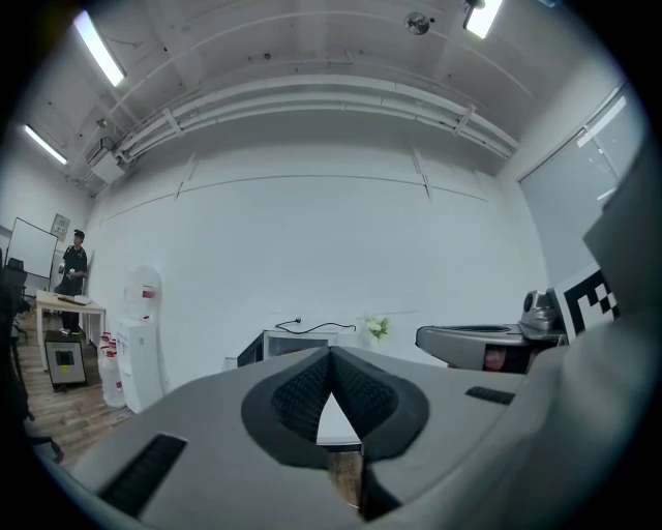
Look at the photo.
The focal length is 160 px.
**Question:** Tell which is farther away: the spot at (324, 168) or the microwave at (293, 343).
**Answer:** The spot at (324, 168).

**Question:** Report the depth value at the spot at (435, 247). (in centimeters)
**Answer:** About 115.3 cm.

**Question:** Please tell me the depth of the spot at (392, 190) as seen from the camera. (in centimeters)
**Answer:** About 126.9 cm.

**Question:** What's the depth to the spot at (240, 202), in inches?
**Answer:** About 47.8 in.

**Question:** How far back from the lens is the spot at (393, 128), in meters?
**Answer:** About 1.535 m.

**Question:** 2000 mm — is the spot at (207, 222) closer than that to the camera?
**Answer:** Yep.

